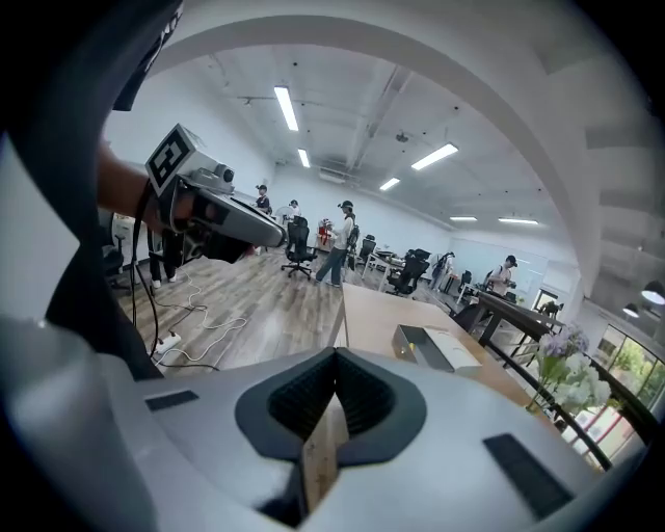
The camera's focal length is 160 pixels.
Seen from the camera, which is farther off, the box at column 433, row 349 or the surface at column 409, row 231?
surface at column 409, row 231
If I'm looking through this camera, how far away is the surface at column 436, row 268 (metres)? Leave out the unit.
5.24
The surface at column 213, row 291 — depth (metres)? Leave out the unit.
1.70
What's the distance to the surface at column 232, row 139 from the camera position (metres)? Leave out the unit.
2.50
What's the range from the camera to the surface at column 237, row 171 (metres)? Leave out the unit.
3.15
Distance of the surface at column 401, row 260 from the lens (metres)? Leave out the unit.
3.16
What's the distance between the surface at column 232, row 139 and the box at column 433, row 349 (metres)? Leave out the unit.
4.61
